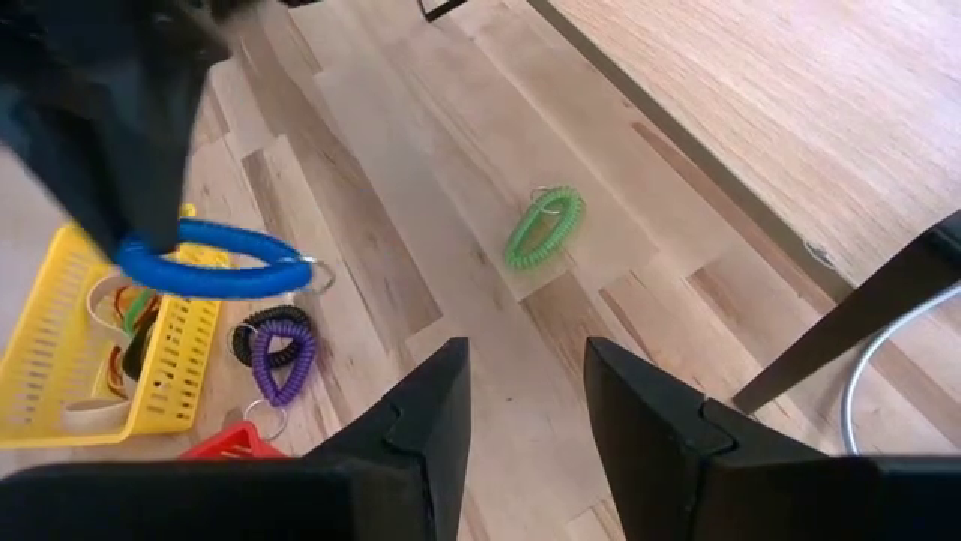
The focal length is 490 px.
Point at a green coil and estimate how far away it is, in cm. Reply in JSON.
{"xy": [562, 200], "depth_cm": 32.7}
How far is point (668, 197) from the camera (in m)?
0.314
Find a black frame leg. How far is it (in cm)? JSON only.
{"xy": [922, 271], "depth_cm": 10.3}
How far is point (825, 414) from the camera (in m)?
0.244
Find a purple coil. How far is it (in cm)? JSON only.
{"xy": [286, 329], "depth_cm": 31.2}
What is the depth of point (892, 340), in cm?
25.0
